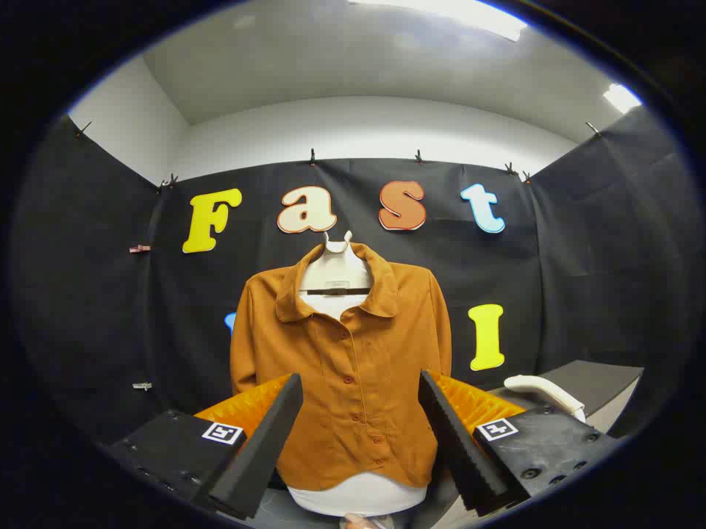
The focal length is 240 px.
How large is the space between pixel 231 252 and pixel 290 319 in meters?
0.59

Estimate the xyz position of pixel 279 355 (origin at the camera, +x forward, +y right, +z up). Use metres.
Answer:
(0.377, -0.130, -0.181)

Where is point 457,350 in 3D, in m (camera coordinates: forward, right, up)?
(0.802, 0.399, -0.372)

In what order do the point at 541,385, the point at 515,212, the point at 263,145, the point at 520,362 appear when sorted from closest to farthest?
1. the point at 541,385
2. the point at 520,362
3. the point at 515,212
4. the point at 263,145

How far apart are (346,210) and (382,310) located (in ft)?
2.07

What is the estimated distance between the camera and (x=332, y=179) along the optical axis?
0.97 meters

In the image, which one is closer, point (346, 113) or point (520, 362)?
point (520, 362)

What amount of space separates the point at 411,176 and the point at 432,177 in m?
0.11

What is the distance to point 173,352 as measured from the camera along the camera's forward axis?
2.333 ft

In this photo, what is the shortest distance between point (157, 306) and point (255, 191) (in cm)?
71.2

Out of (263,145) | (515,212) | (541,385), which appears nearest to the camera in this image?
(541,385)

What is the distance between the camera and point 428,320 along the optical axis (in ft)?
1.32

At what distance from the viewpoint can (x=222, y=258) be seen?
833 millimetres

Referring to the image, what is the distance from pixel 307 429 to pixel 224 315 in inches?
24.14

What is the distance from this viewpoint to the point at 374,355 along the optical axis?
37.9 cm

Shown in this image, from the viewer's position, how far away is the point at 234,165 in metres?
1.27

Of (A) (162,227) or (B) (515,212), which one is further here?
(B) (515,212)

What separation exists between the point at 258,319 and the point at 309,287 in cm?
11.7

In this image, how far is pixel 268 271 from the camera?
1.546ft

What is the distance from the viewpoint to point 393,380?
360 millimetres

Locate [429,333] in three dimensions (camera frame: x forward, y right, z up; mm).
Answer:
(393, 134, -138)

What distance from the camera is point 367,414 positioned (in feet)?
1.10

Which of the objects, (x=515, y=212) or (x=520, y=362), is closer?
(x=520, y=362)
